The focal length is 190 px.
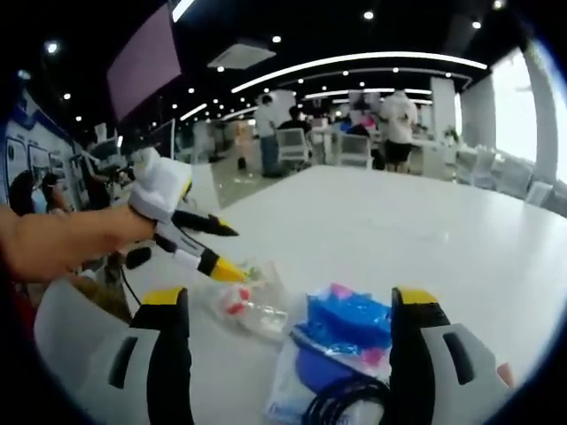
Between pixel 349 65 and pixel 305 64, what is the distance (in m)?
1.405

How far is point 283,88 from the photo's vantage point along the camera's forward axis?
5.077 m

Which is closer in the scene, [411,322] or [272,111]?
[411,322]

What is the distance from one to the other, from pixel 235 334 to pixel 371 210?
1.679 feet

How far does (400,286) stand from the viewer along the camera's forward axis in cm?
27.7

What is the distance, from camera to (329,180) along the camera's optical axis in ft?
2.943

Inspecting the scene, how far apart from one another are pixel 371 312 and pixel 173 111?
6236mm

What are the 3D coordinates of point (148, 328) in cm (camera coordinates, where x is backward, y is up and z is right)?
(-5.6, -5.6, -6.5)

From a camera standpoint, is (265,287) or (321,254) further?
(321,254)

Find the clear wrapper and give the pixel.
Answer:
(248,305)

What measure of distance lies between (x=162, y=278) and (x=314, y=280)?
354 millimetres

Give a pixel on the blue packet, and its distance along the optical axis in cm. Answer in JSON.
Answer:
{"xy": [348, 319], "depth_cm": 19.4}

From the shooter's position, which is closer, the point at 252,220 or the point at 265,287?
the point at 265,287

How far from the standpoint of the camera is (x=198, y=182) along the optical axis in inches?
75.51

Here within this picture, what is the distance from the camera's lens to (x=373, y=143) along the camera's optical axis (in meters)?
2.334

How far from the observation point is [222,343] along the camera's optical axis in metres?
0.222

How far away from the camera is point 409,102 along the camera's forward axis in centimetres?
182.5

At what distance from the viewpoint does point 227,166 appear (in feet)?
17.216

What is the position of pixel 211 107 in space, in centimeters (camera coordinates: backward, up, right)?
(-480.0, 308.5, -230.9)

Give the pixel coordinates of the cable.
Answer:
(341, 403)
